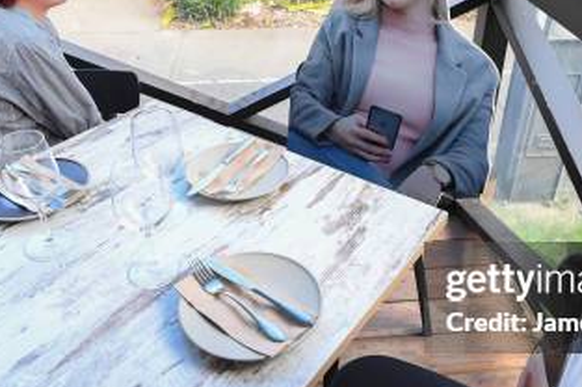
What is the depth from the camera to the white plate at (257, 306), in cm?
90.6
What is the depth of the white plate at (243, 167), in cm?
122.8
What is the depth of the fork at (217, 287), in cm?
88.8
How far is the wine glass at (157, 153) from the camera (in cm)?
132.8
